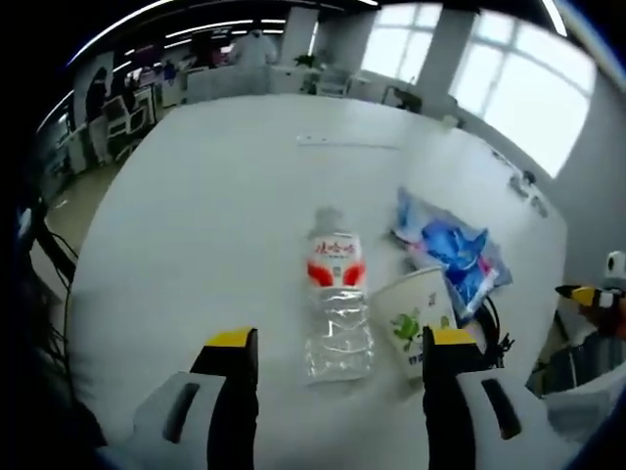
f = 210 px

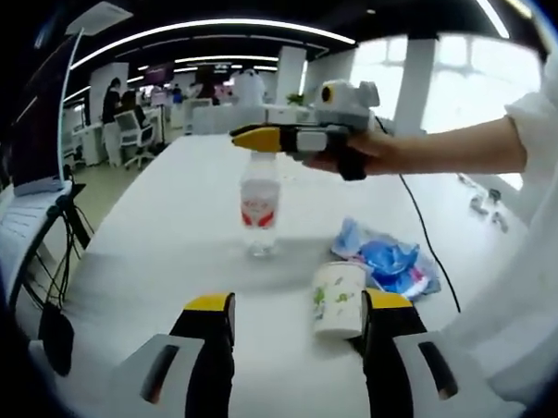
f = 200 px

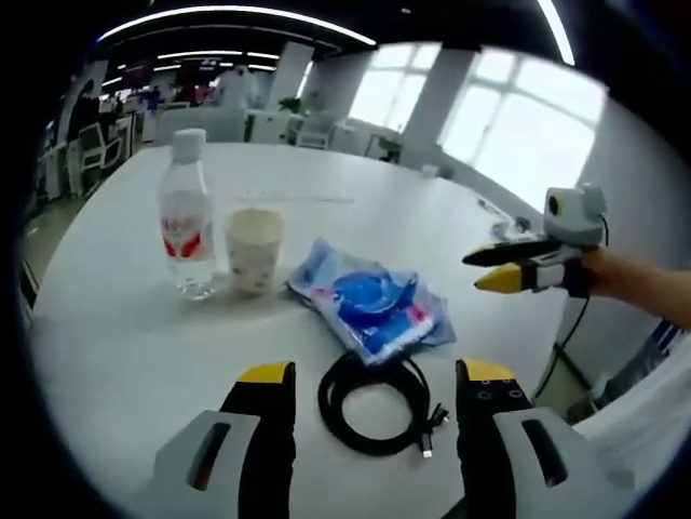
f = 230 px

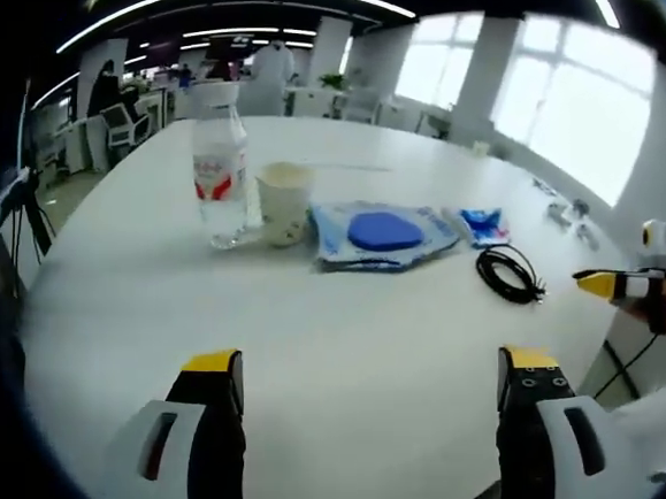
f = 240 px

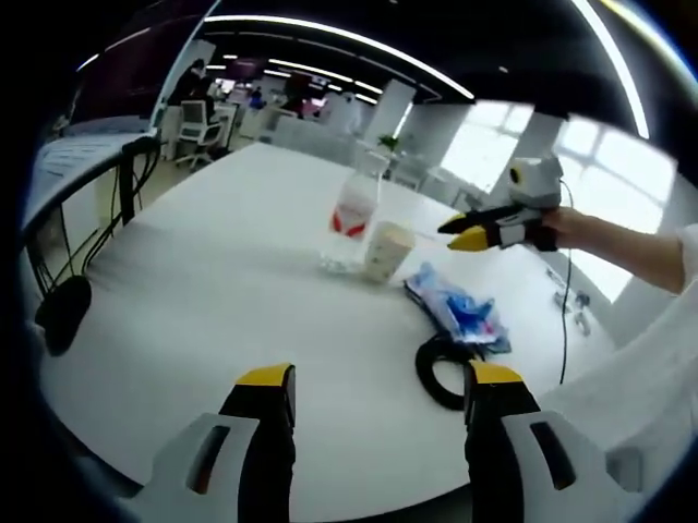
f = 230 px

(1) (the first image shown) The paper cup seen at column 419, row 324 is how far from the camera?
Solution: Its depth is about 13.6cm.
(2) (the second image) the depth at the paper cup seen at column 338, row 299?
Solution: 18.5cm, roughly.
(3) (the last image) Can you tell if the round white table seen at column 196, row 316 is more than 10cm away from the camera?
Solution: Yes
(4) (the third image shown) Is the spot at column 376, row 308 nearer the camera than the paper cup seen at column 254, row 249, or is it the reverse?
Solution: The paper cup seen at column 254, row 249.
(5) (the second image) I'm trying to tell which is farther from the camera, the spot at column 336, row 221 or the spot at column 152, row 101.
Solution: The spot at column 152, row 101 is the farther one.
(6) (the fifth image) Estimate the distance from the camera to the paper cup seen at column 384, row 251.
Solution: Depth: 33.3cm.
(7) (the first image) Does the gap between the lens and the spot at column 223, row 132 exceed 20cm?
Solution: Yes
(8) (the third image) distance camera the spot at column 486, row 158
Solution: The camera is 214.0cm from the spot at column 486, row 158.
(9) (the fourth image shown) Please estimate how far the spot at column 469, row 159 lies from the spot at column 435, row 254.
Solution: Roughly 90.0cm.
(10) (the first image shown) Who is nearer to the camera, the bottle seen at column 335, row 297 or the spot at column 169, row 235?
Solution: Going with the bottle seen at column 335, row 297.
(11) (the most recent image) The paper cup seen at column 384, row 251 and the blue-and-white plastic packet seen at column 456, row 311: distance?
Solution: About 13.4cm.
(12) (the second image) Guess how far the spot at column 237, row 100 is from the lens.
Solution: It's 238.4cm away.
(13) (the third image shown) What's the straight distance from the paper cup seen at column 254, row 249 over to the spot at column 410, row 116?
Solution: I'd say 343.1cm.
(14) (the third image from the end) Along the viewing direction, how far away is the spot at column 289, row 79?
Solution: I'd estimate 369.4cm.
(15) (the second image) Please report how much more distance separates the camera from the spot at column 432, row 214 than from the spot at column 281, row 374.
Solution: About 33.0cm further away.
